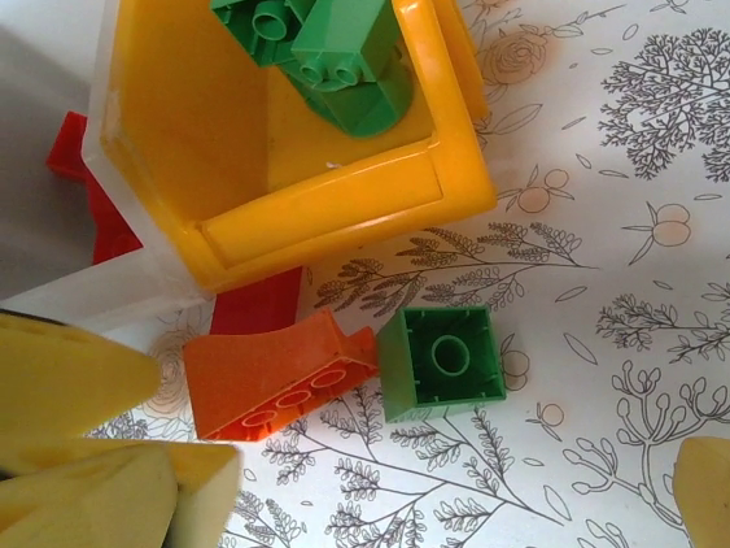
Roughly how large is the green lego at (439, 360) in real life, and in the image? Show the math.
Physical span ~ 3.9 cm
Endpoints: (380, 367), (496, 354)
Span in the image = sqrt((496 - 380)**2 + (367 - 354)**2) = 117 px
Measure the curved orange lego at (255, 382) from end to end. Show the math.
Physical span ~ 6.9 cm
Endpoints: (191, 396), (376, 357)
Span in the image = sqrt((376 - 191)**2 + (396 - 357)**2) = 189 px
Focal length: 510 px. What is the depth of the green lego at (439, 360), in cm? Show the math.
Depth = focal length * physical span / span in the image = 510 * 3.9 / 117 = 17.0 cm
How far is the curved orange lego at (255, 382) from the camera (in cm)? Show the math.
Depth = focal length * physical span / span in the image = 510 * 6.9 / 189 = 18.6 cm
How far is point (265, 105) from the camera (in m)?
0.256
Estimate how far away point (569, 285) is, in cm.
17.2
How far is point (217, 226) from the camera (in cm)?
18.5
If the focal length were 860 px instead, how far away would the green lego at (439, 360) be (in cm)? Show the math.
Depth = focal length * physical span / span in the image = 860 * 3.9 / 117 = 28.7 cm
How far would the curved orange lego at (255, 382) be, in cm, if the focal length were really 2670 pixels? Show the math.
Depth = focal length * physical span / span in the image = 2670 * 6.9 / 189 = 97.5 cm
